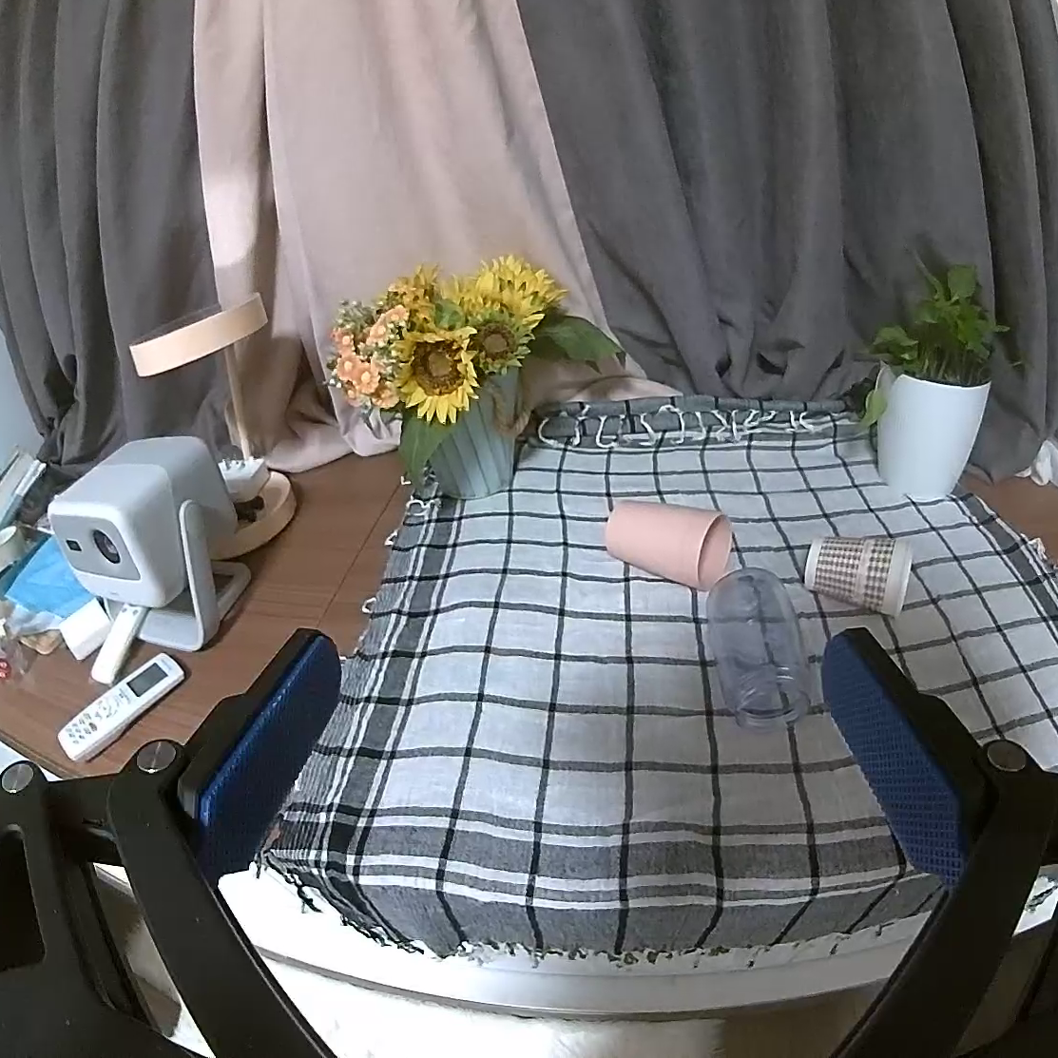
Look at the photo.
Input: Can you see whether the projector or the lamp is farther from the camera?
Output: The lamp.
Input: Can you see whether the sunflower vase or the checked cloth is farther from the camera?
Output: The sunflower vase.
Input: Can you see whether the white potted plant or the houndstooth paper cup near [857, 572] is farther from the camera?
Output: The white potted plant.
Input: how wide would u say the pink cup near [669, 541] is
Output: Roughly 7.0 centimetres.
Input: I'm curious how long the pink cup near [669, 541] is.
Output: Roughly 12.6 centimetres.
